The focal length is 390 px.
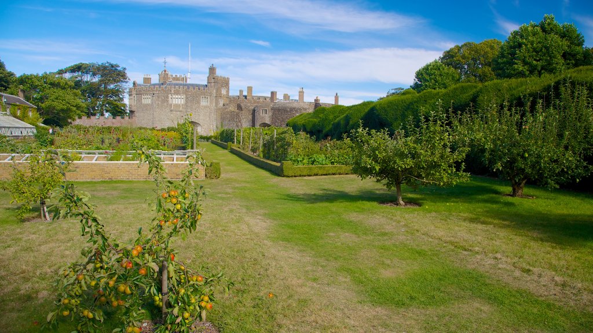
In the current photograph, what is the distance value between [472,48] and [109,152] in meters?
32.3

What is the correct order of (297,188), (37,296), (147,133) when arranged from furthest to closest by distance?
(147,133)
(297,188)
(37,296)

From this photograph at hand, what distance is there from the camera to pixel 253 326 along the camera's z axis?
3.96 m

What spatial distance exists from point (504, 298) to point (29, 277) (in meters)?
5.88

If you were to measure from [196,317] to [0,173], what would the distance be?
13.0 metres

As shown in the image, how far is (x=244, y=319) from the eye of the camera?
161 inches

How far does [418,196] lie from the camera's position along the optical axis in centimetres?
1117

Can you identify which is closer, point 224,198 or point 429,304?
point 429,304

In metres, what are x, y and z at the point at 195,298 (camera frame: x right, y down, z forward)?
(-0.89, 1.16, 3.48)

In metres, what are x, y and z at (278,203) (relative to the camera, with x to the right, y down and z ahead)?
(-0.48, 0.97, 10.30)

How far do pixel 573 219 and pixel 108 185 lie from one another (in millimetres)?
12671

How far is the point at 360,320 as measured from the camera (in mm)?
4047

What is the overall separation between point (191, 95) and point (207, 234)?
1850 inches

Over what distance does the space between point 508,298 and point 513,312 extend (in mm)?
373

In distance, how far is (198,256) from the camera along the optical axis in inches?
236

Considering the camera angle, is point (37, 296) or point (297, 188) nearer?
point (37, 296)

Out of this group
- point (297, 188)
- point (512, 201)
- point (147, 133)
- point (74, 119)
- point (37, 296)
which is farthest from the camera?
point (74, 119)

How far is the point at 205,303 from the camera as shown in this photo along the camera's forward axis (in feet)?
11.5

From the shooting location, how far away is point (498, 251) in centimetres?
617

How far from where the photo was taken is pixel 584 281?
4.93 m

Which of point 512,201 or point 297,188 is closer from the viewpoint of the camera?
point 512,201

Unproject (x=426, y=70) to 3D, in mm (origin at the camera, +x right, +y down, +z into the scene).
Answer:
(11535, -8555, 35031)

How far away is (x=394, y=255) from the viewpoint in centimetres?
609
